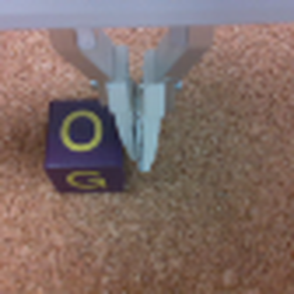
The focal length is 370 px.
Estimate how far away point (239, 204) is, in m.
0.19
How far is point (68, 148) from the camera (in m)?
0.16
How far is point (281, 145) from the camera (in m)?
0.21
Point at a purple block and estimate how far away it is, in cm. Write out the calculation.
Position in the image: (85, 152)
Opposite edges: (47, 145), (120, 145)
Size in pixels = 120 - 47 = 73 px
True size ≈ 3.1 cm
Depth = focal length · true size / size in pixels = 370 · 3.1 / 73 = 15.7 cm
